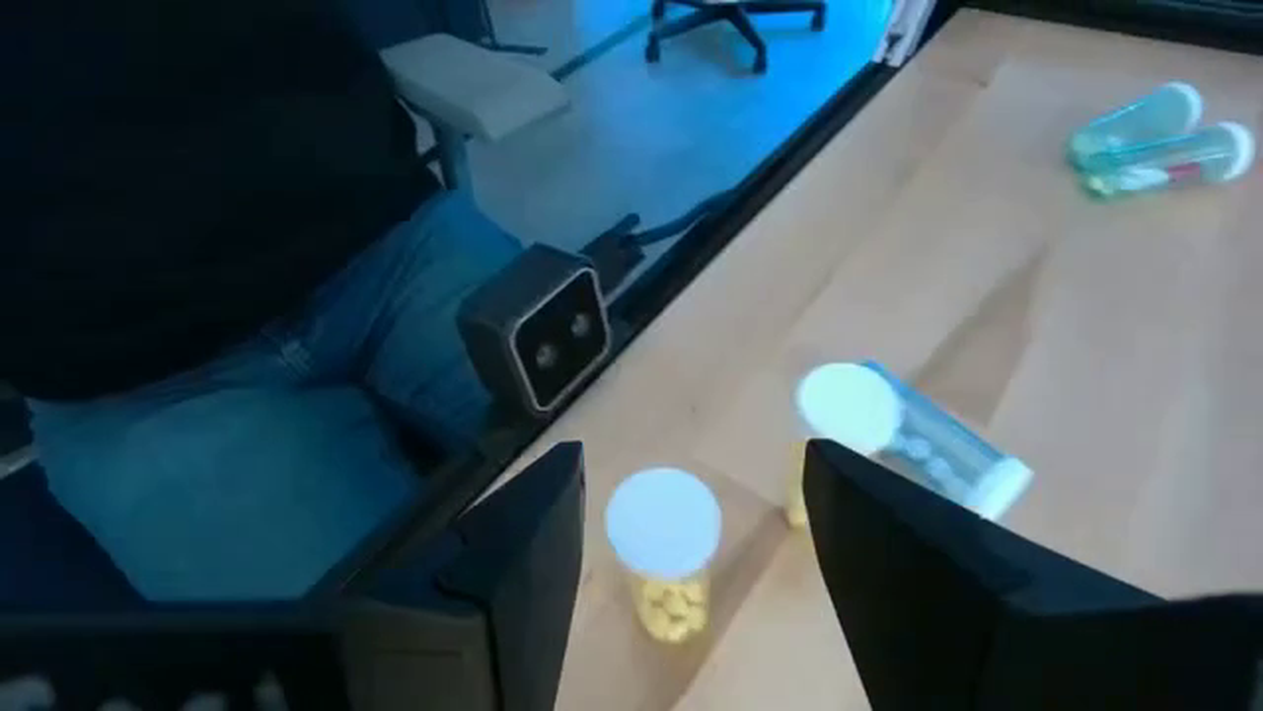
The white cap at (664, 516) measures 2.7cm across.
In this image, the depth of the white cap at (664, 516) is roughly 15.1cm.
